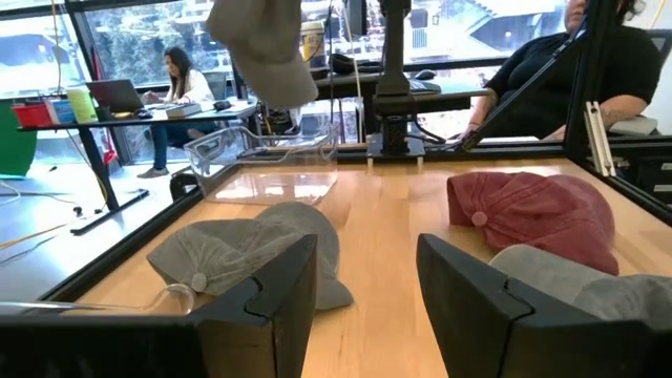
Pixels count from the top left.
the grey hat at column 631, row 297 in-plane TCP correction	Right by 0.208 metres and down by 0.104 metres.
end effector tip to the maroon hat at column 547, row 213 distance	0.349 metres.
the grey hat at column 631, row 297 ahead of fingertips along the approach axis	0.114 metres.
